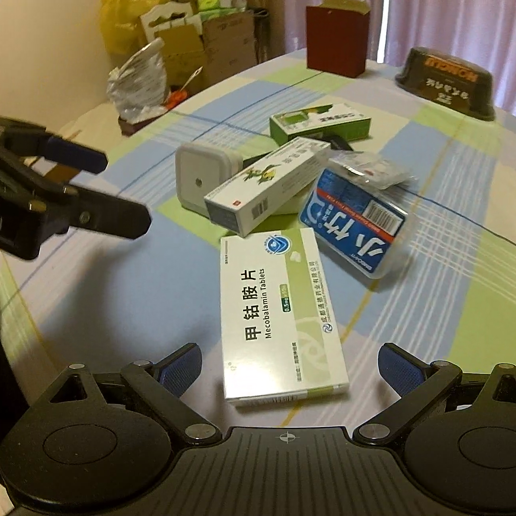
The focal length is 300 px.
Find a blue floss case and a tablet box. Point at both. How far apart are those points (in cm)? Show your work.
Blue floss case: at (351, 228), depth ≈ 20.4 cm
Tablet box: at (283, 314), depth ≈ 17.9 cm
Difference in the image plane ≈ 7.4 cm
Depth difference = 20.4 − 17.9 = 2.5 cm
Total distance = √(difference in the image plane² + depth difference²) = √(7.4² + 2.5²) = 7.8 cm
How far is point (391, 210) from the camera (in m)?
0.187
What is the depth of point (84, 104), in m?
1.104
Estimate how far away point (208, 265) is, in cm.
23.2
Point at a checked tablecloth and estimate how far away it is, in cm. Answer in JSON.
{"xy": [129, 286], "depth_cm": 22.3}
